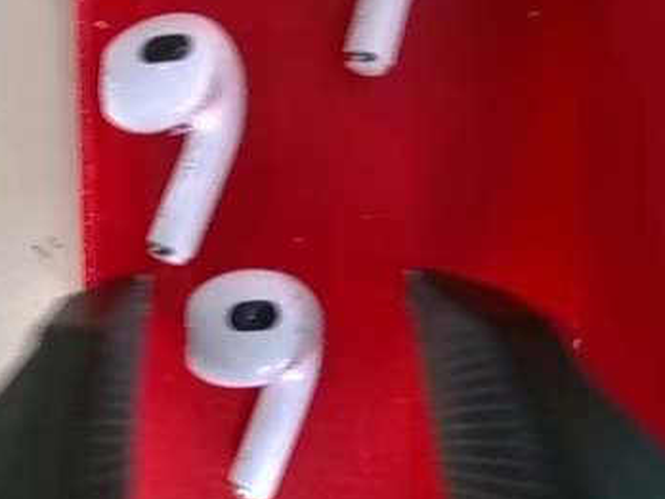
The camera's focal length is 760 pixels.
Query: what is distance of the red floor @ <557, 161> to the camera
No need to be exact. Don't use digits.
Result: eleven centimetres
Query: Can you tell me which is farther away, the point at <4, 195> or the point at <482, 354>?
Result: the point at <4, 195>
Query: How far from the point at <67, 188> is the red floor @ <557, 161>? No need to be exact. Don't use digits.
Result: seven centimetres
